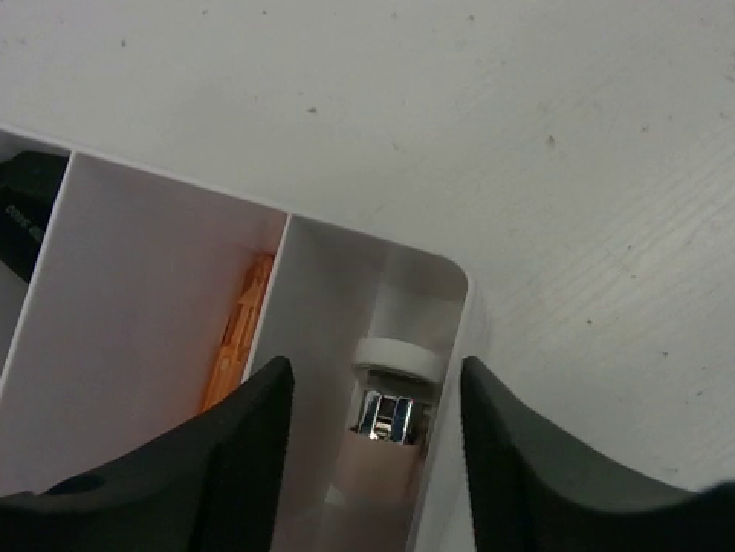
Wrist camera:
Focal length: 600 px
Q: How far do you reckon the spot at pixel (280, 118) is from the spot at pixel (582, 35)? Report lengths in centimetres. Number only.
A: 13
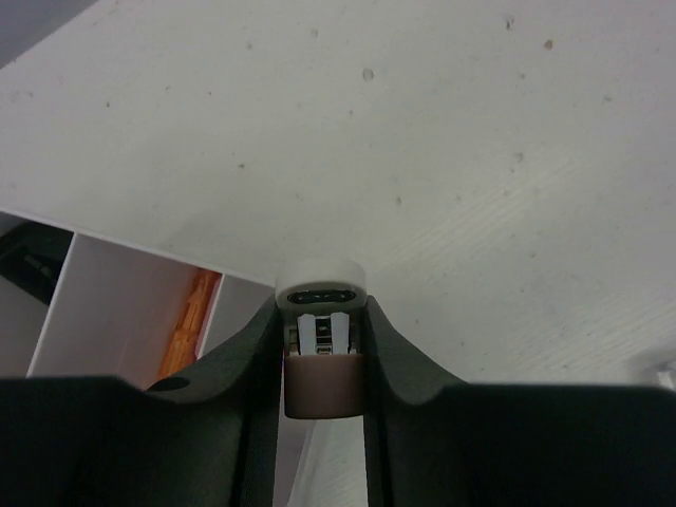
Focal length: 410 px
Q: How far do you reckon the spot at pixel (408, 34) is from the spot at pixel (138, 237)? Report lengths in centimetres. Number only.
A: 22
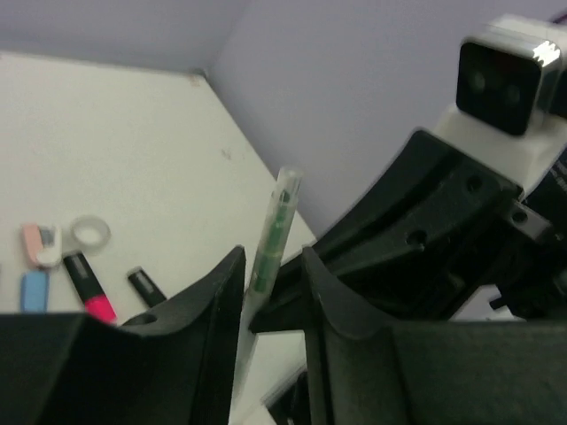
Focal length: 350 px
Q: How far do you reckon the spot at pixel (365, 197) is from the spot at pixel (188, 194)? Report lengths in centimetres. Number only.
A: 52
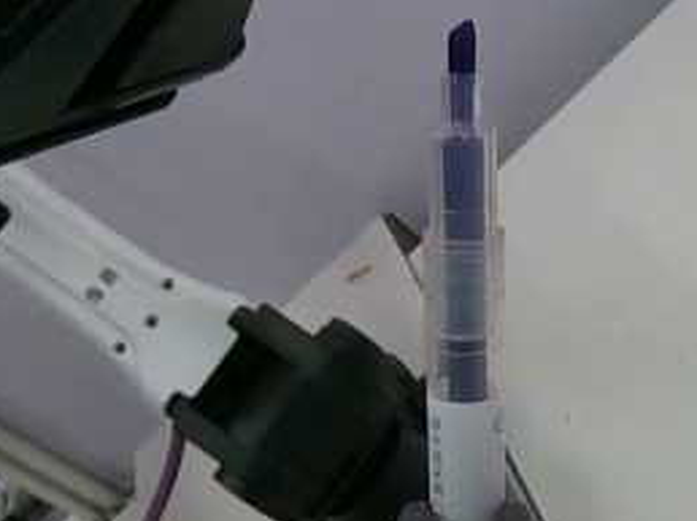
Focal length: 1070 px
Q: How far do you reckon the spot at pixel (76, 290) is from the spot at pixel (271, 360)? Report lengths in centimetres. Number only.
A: 9
